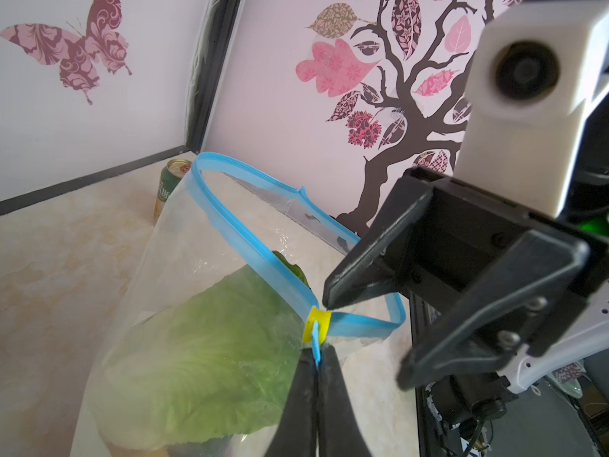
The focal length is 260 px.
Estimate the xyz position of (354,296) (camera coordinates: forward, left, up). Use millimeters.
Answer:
(130, -26, -32)

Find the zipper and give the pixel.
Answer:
(365,326)

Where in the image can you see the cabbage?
[203,364]

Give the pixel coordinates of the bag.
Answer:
(167, 254)

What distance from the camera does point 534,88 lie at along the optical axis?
3.53 inches

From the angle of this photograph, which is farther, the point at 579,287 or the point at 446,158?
the point at 446,158

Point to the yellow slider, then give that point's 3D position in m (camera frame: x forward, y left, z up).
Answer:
[317, 322], at (0.096, -0.005, -0.032)

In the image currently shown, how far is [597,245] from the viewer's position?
0.102m

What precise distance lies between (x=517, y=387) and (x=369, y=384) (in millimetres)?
216

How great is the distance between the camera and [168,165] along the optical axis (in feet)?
1.409

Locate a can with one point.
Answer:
(169,185)

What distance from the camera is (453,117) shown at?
0.532m

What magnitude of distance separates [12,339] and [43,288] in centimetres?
6.3

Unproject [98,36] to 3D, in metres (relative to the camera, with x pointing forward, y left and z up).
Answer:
(0.415, 0.333, 0.292)

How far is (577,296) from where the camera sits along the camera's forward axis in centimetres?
10.9

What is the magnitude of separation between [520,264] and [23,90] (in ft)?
1.926

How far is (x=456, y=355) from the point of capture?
3.96 inches

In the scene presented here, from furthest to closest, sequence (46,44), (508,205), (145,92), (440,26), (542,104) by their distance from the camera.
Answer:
(145,92) > (440,26) > (46,44) > (508,205) > (542,104)

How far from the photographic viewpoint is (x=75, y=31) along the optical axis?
0.385 m

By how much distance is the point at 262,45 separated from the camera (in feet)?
1.935

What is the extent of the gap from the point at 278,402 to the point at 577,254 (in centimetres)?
16.2

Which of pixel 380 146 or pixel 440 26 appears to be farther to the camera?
pixel 380 146
